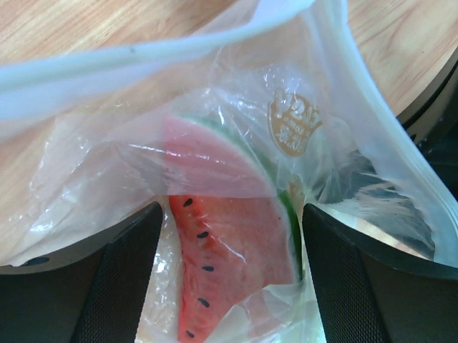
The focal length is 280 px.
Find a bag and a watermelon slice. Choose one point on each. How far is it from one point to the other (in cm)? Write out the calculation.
Bag: pixel (273, 78), depth ≈ 15.2 cm
Watermelon slice: pixel (240, 242), depth ≈ 14.5 cm
Difference across the image ≈ 9.0 cm
Depth difference = 15.2 - 14.5 = 0.7 cm
Total distance = sqrt(difference across the image^2 + depth difference^2) = sqrt(9.0^2 + 0.7^2) = 9.0 cm
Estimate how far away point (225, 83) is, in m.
0.148
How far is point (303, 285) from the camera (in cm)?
15.0
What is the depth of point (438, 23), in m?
0.165
